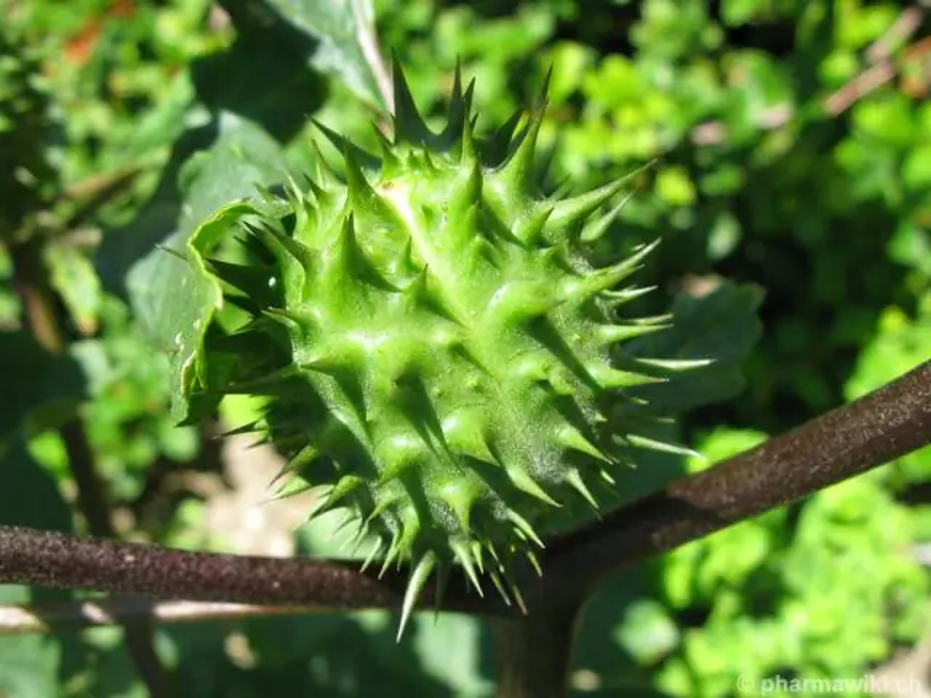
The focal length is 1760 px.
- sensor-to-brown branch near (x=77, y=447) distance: 24.9 centimetres.
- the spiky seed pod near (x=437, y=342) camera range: 16.6 centimetres.
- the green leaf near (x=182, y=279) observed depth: 18.4 centimetres.
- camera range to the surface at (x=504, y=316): 16.7 centimetres.
